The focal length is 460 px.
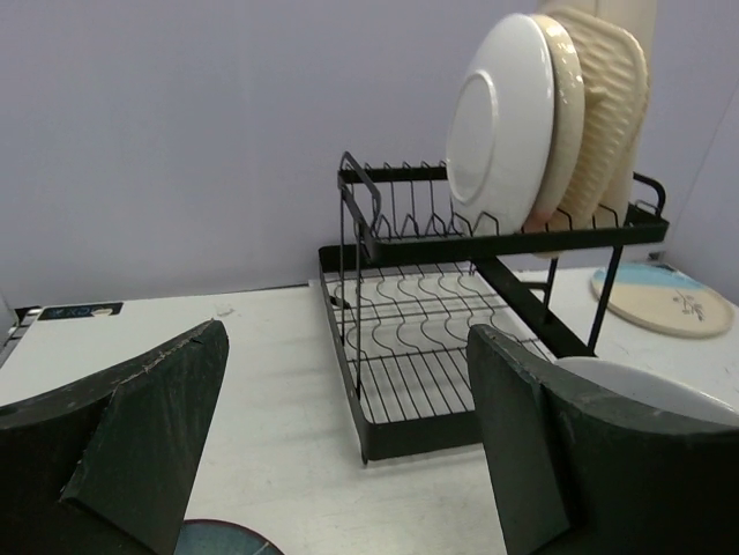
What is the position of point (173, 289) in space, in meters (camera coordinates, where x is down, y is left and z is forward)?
(0.013, 0.306, 0.739)

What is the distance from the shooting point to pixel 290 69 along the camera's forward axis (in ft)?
2.032

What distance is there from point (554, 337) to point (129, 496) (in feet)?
1.901

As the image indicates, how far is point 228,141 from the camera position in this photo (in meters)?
0.647

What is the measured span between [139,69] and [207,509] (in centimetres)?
52.7

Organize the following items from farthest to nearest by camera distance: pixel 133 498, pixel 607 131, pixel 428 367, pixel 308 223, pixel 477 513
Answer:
pixel 308 223 > pixel 428 367 > pixel 477 513 > pixel 607 131 > pixel 133 498

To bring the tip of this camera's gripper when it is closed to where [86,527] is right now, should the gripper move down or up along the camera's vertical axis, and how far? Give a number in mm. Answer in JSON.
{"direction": "down", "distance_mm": 26}

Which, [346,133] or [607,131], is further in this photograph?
[346,133]

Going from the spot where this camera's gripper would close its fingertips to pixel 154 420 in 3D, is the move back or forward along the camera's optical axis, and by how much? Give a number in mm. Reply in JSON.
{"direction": "back", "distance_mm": 50}

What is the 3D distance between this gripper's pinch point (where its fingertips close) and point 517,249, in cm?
26.0

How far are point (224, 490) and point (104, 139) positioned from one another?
47.9 centimetres

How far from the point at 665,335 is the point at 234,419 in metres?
0.623

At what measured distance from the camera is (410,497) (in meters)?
0.430

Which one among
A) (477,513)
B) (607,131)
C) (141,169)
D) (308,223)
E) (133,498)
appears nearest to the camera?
(133,498)

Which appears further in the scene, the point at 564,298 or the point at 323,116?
the point at 564,298

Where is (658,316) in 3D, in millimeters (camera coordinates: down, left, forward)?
(54, -469, 707)

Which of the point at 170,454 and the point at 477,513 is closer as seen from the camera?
the point at 170,454

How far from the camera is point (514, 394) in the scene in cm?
10.1

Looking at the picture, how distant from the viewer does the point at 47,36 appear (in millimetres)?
535

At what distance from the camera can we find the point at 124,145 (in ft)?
2.015

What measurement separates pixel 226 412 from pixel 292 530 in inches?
6.47

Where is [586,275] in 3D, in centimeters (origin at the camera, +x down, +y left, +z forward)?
(-1.1, -41.1, 82.2)

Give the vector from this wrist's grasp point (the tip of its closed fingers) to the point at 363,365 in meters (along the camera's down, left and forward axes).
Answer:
(0.090, -0.008, 0.430)

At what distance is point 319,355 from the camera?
606 mm

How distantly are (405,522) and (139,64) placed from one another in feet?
2.012

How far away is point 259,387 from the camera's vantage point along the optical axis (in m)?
0.549

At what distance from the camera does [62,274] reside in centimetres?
68.1
